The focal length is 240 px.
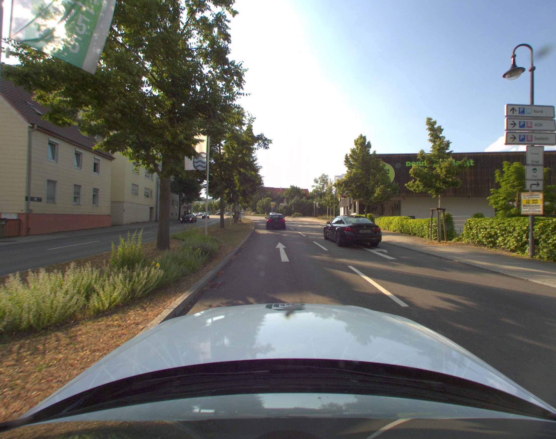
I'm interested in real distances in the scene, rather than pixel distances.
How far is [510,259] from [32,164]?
976 inches

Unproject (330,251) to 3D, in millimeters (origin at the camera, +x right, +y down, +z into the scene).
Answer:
(2044, 1226, 9346)

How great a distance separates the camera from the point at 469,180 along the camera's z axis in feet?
95.6

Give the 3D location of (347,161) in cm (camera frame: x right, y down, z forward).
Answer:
(679, -562, 2330)

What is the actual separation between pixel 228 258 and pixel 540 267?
8.64 metres

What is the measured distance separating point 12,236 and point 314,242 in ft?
60.7

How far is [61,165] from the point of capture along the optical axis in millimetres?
18133

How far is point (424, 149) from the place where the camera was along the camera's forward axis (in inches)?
442

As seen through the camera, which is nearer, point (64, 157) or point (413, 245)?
point (413, 245)

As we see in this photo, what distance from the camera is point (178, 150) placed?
261 inches

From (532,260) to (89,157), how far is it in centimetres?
2854

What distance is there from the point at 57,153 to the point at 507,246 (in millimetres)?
26546

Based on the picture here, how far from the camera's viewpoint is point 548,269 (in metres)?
6.13

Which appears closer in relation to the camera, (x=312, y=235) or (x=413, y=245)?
(x=413, y=245)

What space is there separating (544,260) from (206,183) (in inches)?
679

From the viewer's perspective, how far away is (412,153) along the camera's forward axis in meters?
30.2

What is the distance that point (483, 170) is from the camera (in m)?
28.9

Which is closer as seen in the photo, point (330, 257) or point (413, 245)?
point (330, 257)

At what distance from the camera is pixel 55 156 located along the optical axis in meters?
17.7

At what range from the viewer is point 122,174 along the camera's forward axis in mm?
27474

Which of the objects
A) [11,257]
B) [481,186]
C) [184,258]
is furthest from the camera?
[481,186]

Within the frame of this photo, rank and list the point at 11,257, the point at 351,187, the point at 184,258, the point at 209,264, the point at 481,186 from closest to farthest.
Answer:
the point at 184,258
the point at 209,264
the point at 11,257
the point at 351,187
the point at 481,186

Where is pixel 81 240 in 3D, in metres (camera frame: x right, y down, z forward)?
(-11.31, 1.21, 14.21)
